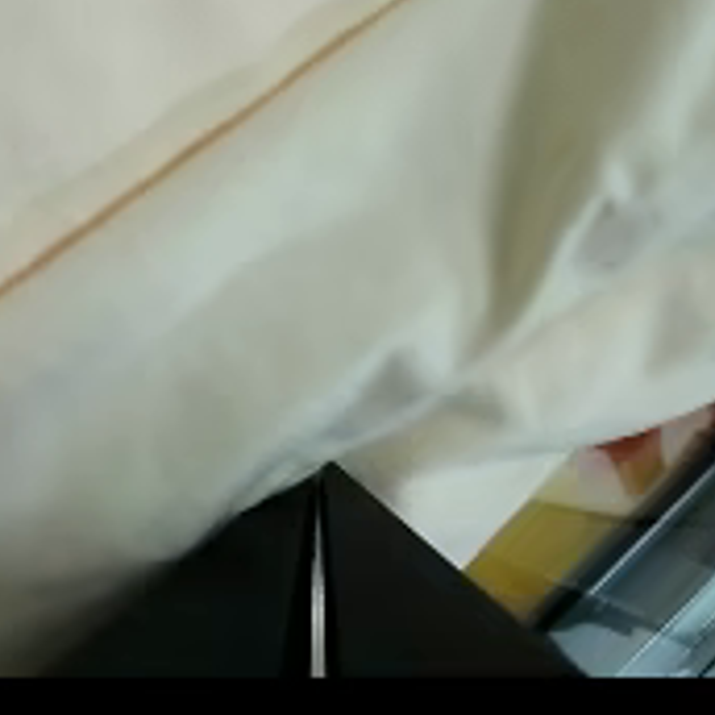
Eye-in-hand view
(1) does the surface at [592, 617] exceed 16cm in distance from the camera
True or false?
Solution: true
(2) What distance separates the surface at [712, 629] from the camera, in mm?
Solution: about 387mm
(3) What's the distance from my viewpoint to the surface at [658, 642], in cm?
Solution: about 36.3cm
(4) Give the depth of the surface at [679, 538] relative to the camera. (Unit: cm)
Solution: about 35.9cm
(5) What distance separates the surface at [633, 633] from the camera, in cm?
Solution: about 35.8cm
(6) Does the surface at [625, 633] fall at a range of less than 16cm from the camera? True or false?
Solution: false
